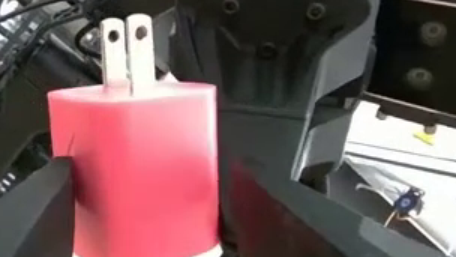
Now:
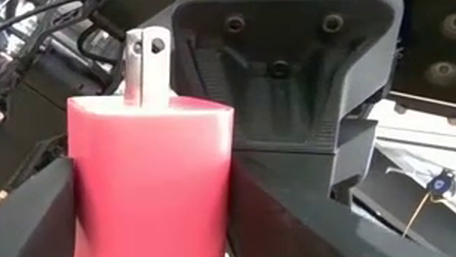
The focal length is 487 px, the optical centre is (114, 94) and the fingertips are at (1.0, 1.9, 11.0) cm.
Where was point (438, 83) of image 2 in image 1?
[414, 88]
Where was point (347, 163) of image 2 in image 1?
[321, 146]
